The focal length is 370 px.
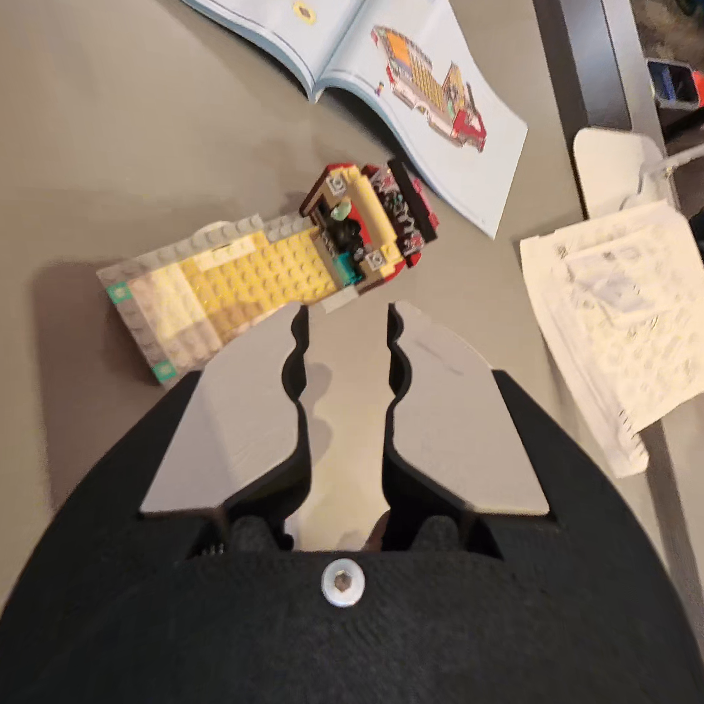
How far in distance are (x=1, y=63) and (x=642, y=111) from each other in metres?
0.59

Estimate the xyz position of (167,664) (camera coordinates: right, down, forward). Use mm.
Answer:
(-22, 36, 45)

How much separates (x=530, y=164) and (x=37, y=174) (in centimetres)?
36.2

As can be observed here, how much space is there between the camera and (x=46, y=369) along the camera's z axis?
170 mm

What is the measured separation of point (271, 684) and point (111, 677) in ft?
0.06

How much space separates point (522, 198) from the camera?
1.038 ft

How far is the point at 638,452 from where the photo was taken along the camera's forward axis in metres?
0.28

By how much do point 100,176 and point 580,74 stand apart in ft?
1.52

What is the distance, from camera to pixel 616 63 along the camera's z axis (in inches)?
15.83

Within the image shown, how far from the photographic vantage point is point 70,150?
0.18 metres

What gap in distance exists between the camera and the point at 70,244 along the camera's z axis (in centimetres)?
17.6

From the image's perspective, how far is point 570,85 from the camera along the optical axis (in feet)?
1.18

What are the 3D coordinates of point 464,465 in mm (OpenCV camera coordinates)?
(22, 21, 72)

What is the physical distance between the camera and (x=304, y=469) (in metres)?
0.08

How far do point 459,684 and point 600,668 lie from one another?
0.055 feet

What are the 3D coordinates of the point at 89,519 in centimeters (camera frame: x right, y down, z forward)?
(-4.4, 2.8, 6.3)

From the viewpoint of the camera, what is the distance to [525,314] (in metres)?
0.31

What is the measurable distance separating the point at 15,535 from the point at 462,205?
12.88 inches
